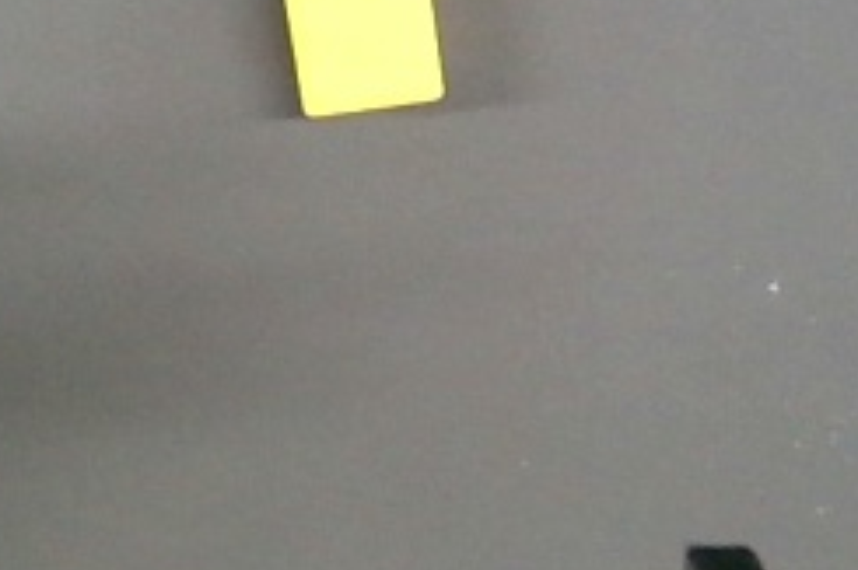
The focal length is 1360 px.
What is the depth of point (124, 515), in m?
0.578
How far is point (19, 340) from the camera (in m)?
0.560
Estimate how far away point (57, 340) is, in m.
0.560
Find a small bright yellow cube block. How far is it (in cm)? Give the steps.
Location: (358, 8)
Opposite edges: (293, 41), (436, 22)
Apparent size = √((436 - 293)² + (41 - 22)²) = 144 px
Physical size ≈ 5.0 cm
Distance = focal length × physical size / apparent size = 1360 × 5.0 / 144 = 47.2 cm
